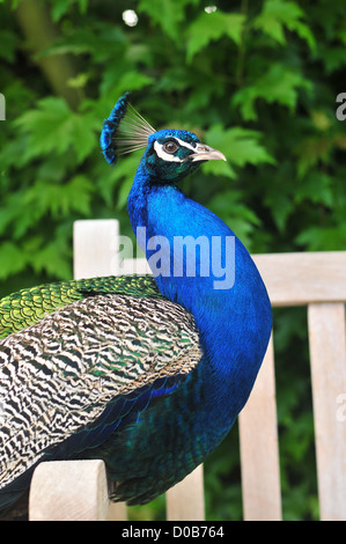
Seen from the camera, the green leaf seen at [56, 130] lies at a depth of 1.261 m.
